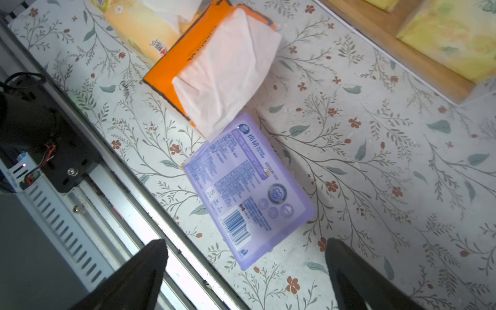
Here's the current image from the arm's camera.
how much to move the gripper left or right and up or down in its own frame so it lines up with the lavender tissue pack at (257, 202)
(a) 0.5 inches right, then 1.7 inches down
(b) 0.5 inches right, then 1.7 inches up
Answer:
(a) 0.5 inches right, then 1.7 inches down
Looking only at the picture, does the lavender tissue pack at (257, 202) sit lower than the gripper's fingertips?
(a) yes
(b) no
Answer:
(b) no
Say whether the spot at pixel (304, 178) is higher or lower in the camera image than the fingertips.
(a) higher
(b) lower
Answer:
(a) higher
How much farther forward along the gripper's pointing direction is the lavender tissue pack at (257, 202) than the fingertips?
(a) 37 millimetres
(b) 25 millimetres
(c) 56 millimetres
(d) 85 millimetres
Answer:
(d) 85 millimetres
